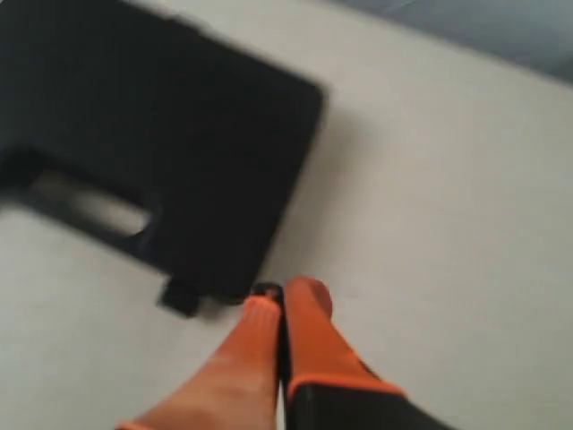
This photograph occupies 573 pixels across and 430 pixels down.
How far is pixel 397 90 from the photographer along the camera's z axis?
1.516 ft

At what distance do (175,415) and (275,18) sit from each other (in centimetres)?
45.7

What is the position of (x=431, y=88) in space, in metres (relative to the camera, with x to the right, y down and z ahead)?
(0.155, -0.115, 0.471)

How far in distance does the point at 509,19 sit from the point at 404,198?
27.7cm

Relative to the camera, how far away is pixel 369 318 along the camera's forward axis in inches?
14.73

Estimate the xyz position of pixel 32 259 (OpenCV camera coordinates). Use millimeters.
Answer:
(-192, 48, 339)

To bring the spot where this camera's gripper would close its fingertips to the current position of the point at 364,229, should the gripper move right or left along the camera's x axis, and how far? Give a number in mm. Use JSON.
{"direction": "right", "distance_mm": 73}

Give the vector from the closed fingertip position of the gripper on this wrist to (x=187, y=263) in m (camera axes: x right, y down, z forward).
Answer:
(-0.069, 0.016, 0.196)

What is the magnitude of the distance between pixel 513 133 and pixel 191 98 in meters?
0.34

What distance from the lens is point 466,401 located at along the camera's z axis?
367mm

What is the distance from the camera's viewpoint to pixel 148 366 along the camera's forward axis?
33.1 cm

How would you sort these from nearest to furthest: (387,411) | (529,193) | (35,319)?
(387,411) → (35,319) → (529,193)

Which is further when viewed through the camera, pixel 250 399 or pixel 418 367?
pixel 418 367

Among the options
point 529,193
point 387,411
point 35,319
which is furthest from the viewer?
point 529,193

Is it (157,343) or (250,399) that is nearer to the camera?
(250,399)

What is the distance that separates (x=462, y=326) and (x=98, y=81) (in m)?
0.37

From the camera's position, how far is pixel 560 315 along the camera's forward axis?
408mm

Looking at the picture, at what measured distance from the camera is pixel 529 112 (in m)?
0.49

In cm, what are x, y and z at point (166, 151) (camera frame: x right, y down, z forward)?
(-9.3, -3.5, 34.5)

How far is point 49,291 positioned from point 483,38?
54.4 centimetres

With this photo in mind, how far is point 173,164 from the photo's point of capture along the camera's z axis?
0.34 metres

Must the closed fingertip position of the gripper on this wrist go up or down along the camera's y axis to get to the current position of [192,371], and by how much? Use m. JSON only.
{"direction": "down", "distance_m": 0.100}

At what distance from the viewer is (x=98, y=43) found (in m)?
0.37

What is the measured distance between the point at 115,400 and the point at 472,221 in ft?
1.12

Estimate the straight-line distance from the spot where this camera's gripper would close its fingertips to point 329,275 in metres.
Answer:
0.26

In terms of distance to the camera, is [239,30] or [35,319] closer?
[35,319]

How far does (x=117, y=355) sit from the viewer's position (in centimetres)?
32.9
